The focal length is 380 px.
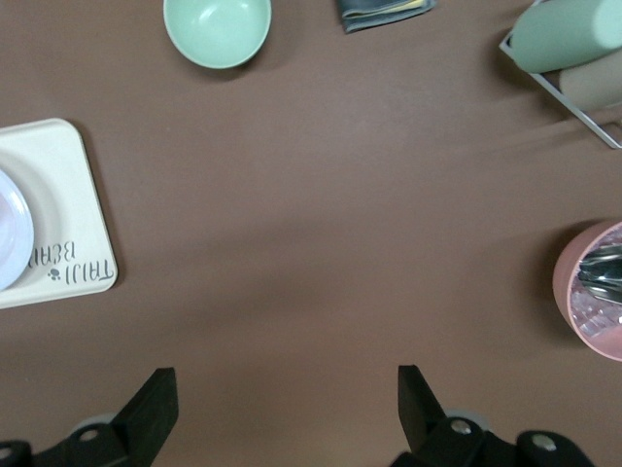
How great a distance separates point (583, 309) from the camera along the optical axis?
0.54m

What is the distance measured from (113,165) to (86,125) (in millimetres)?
70

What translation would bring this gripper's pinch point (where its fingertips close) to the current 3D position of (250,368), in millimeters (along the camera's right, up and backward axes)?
(-92, -158, -450)

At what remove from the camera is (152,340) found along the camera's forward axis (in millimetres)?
611

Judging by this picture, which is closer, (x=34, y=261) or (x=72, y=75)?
(x=72, y=75)

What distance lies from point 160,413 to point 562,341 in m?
0.64

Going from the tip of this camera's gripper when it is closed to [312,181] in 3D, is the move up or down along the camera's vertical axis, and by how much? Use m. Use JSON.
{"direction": "up", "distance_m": 0.139}

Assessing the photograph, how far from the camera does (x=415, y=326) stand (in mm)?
590

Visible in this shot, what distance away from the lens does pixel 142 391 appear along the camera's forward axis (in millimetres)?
128

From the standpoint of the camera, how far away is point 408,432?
0.13 m

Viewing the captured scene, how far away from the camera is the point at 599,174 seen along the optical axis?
53.8 cm

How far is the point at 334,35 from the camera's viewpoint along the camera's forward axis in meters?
0.52

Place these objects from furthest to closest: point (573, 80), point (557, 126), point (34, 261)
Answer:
point (34, 261) → point (557, 126) → point (573, 80)

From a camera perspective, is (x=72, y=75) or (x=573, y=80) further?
(x=72, y=75)

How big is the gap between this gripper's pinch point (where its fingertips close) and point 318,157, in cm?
42.4

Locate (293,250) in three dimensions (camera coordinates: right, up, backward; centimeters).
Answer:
(-3.1, -2.4, -57.6)

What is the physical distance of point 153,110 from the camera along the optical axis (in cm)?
54.8

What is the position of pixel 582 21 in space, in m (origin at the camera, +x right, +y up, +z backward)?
(0.270, 0.214, -0.374)

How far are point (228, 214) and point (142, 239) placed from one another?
0.472 ft

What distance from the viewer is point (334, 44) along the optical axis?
20.59 inches

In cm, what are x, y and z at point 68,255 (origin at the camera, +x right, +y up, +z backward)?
(-38.7, -3.2, -59.0)

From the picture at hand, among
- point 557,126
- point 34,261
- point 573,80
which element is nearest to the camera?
point 573,80

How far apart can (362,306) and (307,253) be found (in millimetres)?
120

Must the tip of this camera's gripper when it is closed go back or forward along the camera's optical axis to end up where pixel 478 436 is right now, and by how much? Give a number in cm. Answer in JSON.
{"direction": "back", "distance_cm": 6.3}

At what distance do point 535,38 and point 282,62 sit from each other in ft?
1.04

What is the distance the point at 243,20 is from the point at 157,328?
48.1 cm
